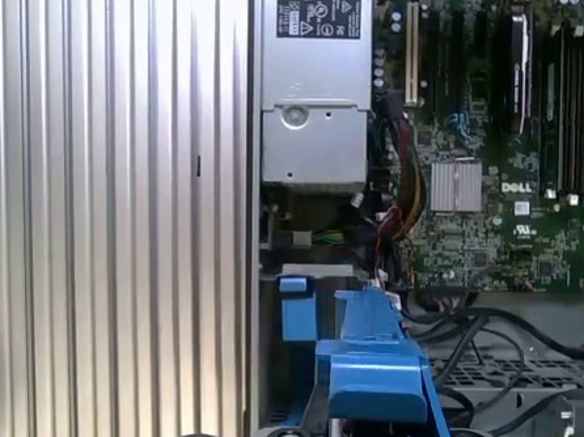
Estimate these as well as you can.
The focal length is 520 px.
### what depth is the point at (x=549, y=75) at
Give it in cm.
43.0 centimeters.

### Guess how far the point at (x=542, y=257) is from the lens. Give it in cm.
44.5 centimeters.

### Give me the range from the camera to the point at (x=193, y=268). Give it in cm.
48.2 centimeters.

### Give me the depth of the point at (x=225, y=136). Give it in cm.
48.4 centimeters.

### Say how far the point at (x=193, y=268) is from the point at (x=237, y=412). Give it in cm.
14.0 centimeters.

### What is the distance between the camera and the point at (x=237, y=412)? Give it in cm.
47.5 centimeters.

